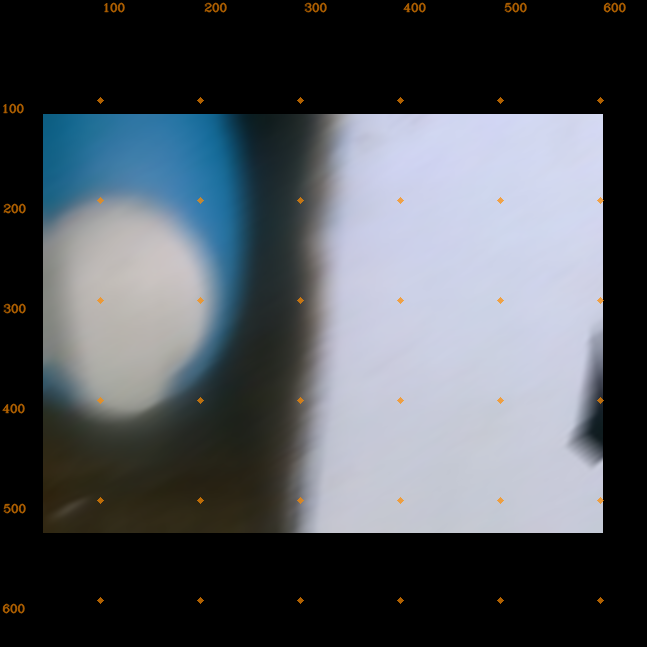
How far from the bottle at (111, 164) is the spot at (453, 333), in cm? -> 25.9 cm
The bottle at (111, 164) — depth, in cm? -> The camera is 13.3 cm from the bottle at (111, 164).
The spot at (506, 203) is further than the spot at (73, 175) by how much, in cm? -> by 22.2 cm
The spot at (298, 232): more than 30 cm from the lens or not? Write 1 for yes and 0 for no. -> 0
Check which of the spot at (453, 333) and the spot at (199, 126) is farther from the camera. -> The spot at (453, 333) is the farther one.
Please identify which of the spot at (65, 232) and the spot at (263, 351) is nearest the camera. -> That's the spot at (65, 232).
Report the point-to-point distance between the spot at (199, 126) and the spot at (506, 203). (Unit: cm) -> ~23.1 cm
